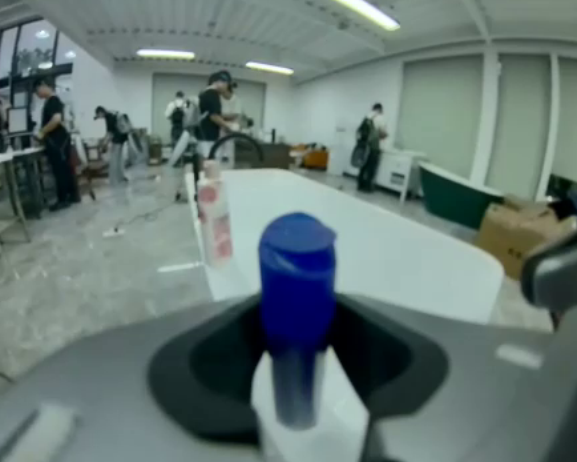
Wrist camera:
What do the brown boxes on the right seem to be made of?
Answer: Cardboard
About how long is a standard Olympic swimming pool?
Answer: An Olympic swimming pool is 50 metres long.
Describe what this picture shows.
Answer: A gripper holds a clear object with a blue top near a white table, while several people stand and work in a large bright room behind it.
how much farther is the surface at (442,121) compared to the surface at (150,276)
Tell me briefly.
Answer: 1.44 m farther.
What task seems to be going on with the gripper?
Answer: Holding or moving a blue-topped bottle
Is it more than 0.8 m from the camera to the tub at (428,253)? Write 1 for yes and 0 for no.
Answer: 0
